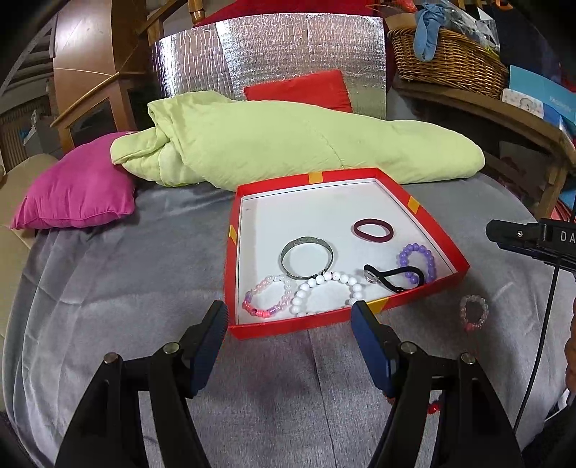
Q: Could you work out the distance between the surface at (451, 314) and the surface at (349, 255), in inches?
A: 5.7 in
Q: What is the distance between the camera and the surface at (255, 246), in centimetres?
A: 29.5 cm
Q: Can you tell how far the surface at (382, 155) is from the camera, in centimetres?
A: 36.8 cm
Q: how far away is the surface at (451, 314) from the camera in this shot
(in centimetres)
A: 18.0 cm
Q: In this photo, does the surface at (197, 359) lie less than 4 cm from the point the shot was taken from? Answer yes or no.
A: no
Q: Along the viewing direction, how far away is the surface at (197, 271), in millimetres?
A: 274 mm
